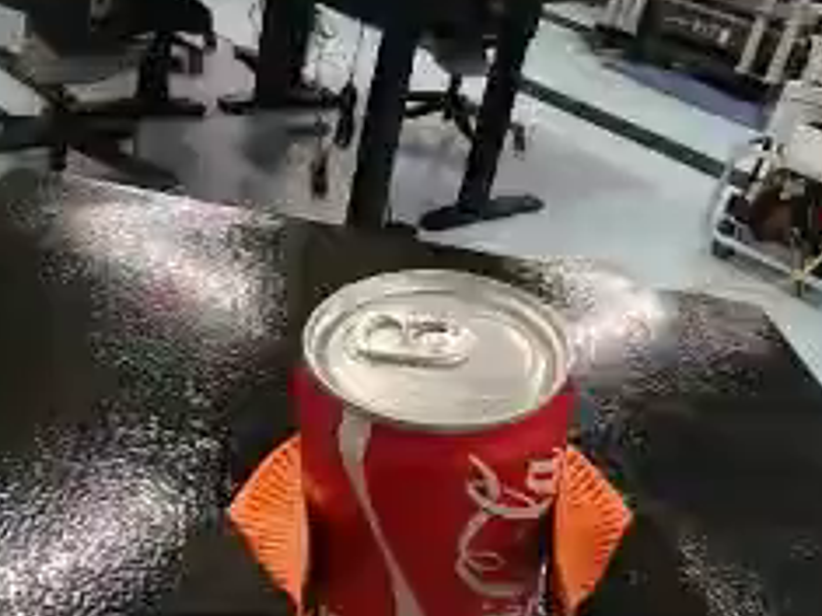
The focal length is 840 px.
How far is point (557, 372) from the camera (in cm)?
17.3
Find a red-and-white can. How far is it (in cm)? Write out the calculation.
Location: (435, 372)
Opposite edges: (309, 507), (550, 507)
Span in the image = 550 − 309 = 241 px
Real span ≈ 5.1 cm
Depth = focal length × real span / span in the image = 840 × 5.1 / 241 = 17.8 cm
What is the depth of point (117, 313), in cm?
38.6
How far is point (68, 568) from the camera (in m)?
0.262
